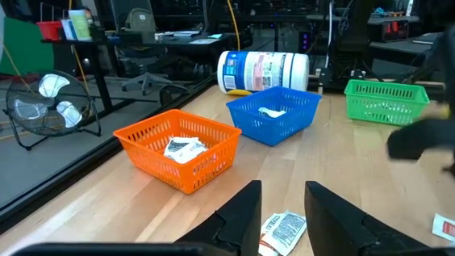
Sliding the white packet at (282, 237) over to the orange bin at (144, 137) would move it in the image in this vertical direction: up.
Increasing the gripper's distance from the orange bin at (144, 137) requires a lateral move to the right.
direction to move the white packet to reach the orange bin at (144, 137), left or right: left
Judged by distance to the camera, the orange bin at (144, 137) versus the white packet is farther.
